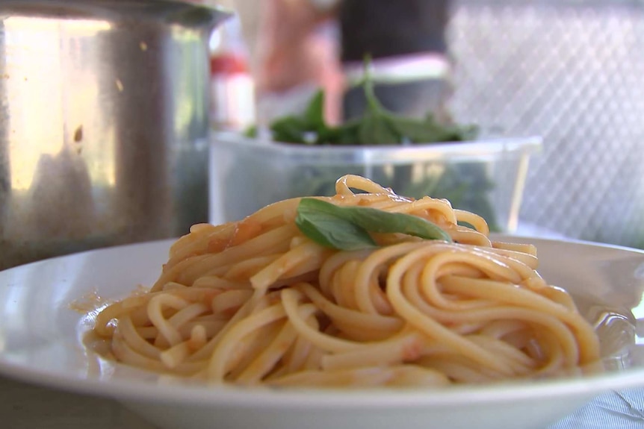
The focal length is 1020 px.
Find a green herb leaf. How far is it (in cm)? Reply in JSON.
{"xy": [358, 224], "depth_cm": 29.8}
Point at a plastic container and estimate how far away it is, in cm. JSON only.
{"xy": [387, 166], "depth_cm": 52.1}
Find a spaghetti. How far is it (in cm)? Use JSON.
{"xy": [348, 306], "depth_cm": 30.0}
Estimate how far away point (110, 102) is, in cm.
40.5
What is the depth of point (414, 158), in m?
0.522
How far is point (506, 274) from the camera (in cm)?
30.7
